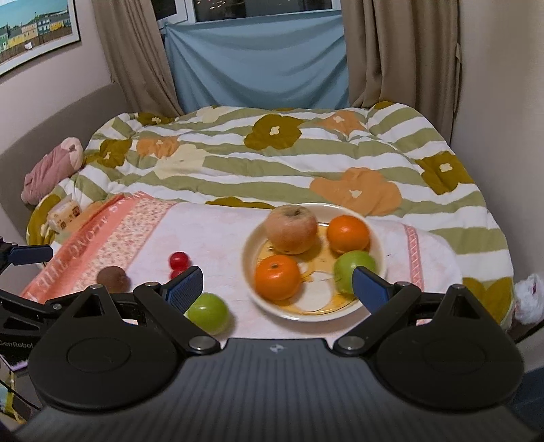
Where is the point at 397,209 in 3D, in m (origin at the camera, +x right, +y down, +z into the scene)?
(0.344, -0.002, 0.653)

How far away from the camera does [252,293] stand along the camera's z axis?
287mm

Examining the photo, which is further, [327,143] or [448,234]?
[327,143]

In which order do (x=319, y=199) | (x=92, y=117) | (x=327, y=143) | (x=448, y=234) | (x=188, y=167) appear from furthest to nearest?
1. (x=92, y=117)
2. (x=188, y=167)
3. (x=327, y=143)
4. (x=319, y=199)
5. (x=448, y=234)

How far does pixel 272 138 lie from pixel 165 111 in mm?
969

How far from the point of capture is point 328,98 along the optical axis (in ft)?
4.595

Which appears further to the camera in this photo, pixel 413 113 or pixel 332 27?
pixel 332 27

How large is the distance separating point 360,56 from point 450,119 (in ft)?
1.971

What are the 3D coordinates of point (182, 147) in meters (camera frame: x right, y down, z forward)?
(-0.412, -0.281, 1.058)

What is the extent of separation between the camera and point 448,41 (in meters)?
0.820

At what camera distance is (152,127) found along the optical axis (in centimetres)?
128.9

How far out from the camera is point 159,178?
93.9 centimetres

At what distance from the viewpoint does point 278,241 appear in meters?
0.331

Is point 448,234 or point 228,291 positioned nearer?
point 228,291

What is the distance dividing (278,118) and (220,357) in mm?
1093

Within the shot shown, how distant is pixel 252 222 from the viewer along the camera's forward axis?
1.415 ft

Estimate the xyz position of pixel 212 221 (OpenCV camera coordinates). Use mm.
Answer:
(-111, 19, 443)

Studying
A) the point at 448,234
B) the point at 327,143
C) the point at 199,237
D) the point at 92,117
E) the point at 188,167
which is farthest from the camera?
the point at 92,117

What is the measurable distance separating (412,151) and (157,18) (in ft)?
5.596

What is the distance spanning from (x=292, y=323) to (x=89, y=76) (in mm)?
1811

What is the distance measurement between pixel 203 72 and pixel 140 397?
1.725m

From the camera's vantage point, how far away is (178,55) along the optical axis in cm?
135.8

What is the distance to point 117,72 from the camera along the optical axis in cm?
130.6
